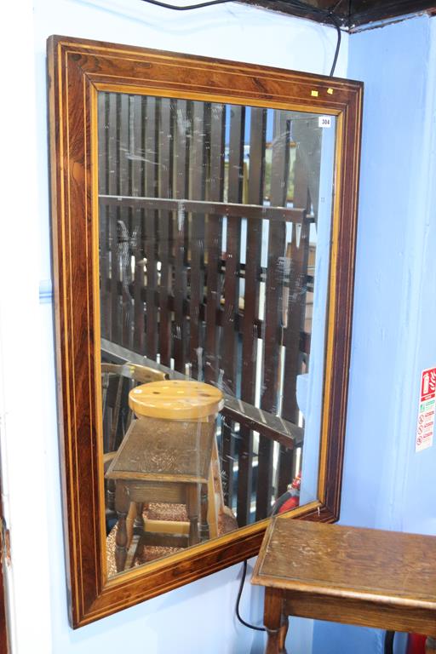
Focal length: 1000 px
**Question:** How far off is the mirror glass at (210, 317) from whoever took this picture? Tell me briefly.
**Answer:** About 192 centimeters from the camera.

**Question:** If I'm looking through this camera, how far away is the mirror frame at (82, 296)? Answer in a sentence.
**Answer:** Its depth is about 174 centimeters.

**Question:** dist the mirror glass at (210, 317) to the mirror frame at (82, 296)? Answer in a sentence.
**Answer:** They're about 29 centimeters apart.

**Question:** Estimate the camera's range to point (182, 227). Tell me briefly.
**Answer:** Roughly 183 centimeters.

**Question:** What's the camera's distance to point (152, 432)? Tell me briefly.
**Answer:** 188 centimeters or so.

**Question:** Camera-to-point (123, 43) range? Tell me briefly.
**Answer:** Roughly 175 centimeters.

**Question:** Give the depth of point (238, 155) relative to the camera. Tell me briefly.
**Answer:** 187 centimeters or so.

